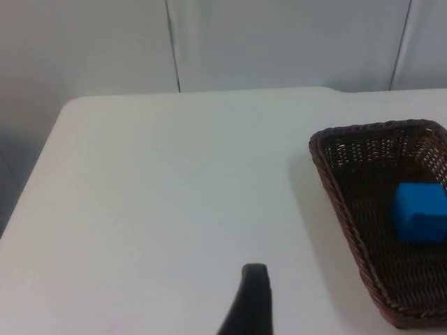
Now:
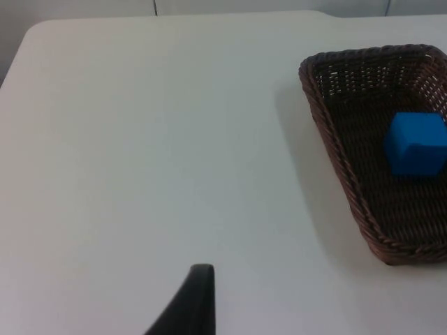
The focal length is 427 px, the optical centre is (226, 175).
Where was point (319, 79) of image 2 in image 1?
[328, 151]
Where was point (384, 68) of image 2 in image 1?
[388, 141]
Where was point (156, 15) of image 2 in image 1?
[179, 91]
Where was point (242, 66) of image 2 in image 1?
[256, 137]
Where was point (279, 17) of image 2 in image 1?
[290, 93]
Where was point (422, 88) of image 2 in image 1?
[425, 159]
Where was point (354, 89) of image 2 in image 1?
[361, 160]
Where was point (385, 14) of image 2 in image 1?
[390, 87]
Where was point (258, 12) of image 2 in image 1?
[271, 88]
